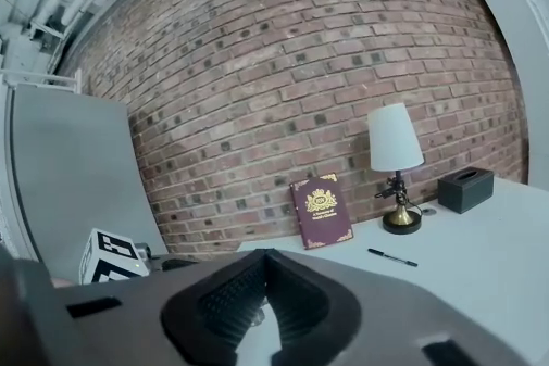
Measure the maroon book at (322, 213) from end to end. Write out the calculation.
Physical span ~ 21.0 cm
Endpoints: (314, 178), (329, 243)
Span in the image = sqrt((329 - 314)**2 + (243 - 178)**2) = 67 px
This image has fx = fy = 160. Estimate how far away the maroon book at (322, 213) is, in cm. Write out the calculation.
Depth = focal length * physical span / span in the image = 160 * 21.0 / 67 = 50.1 cm
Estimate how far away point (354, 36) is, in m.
0.466
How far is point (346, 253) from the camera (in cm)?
41.5
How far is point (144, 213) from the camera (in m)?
0.607
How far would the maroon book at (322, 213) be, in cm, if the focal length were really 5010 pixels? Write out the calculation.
Depth = focal length * physical span / span in the image = 5010 * 21.0 / 67 = 1570.3 cm
